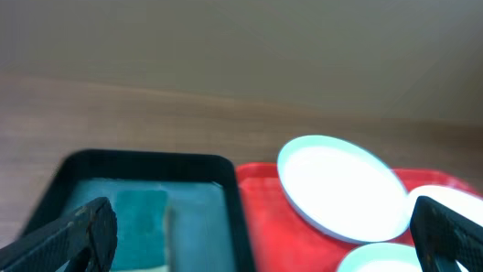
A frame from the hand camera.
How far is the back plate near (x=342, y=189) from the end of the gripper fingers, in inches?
14.2 in.
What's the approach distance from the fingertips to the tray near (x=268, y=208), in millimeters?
204 mm.
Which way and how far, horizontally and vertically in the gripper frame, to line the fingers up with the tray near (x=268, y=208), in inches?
Right 0.2 in / down 7.9 in.
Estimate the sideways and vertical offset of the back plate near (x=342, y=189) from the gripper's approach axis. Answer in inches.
Right 4.5 in / down 8.7 in.
